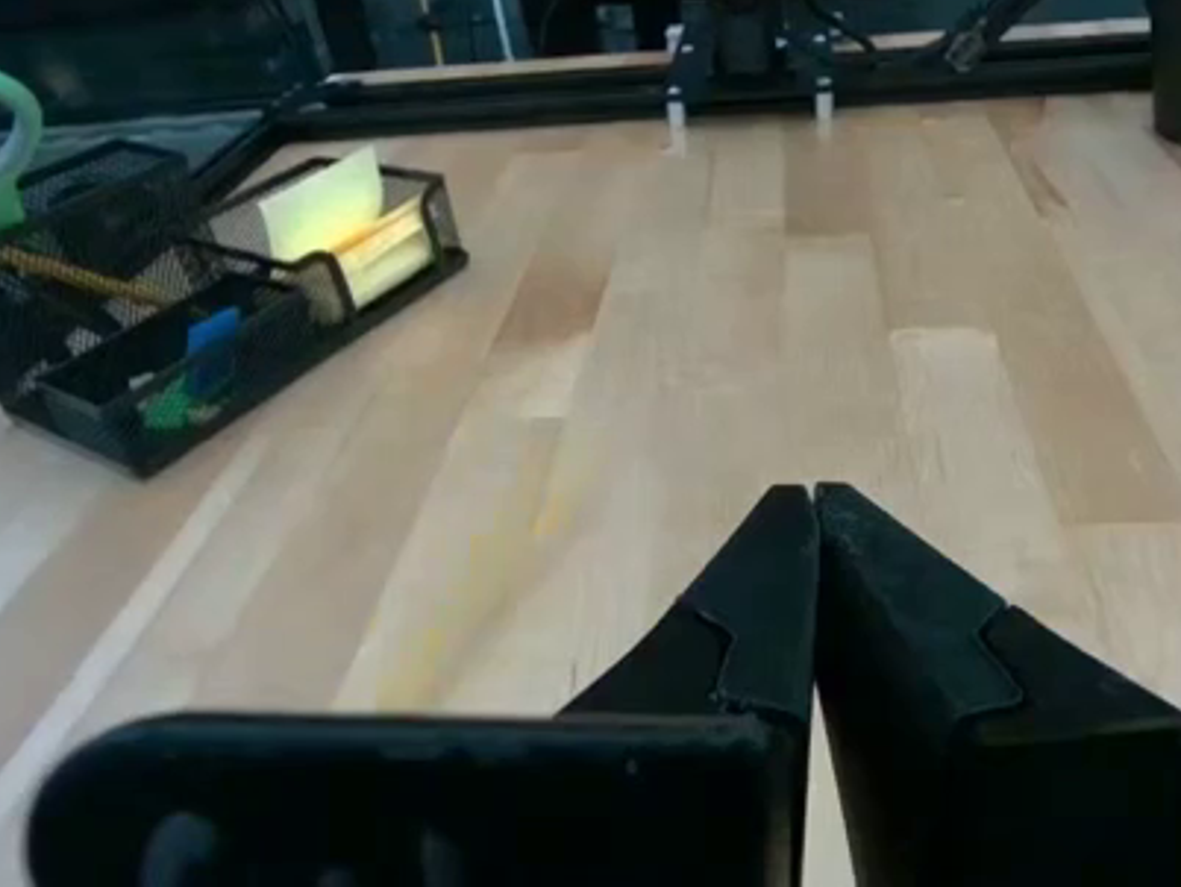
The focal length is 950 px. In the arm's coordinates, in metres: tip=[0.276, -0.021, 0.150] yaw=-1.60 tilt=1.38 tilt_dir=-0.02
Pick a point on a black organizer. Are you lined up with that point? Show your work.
Black organizer: pixel (127, 312)
Where the gripper would land, going straight down: below the picture
Offset right in the picture ≈ -0.291 m
Offset up in the picture ≈ 0.304 m
Picture right, in the arm's axes = (cos(yaw), sin(yaw)) = (cos(-1.60), sin(-1.60)) = (-0.029, -1.000)
Picture up, in the arm's axes = (-sin(yaw), cos(yaw)) = (1.000, -0.029)
Move = offset right × picture right + offset up × picture up = -0.291 × (-0.029, -1.000) + 0.304 × (1.000, -0.029) = (0.312, 0.282) m
New position = tip + move = (0.276, -0.021) + (0.312, 0.282) = (0.588, 0.261) m
Length of the move = √(0.312² + 0.282²) = 0.421 m
Lined up (within 0.02 m)? 0.421 ≥ 0.02, so no
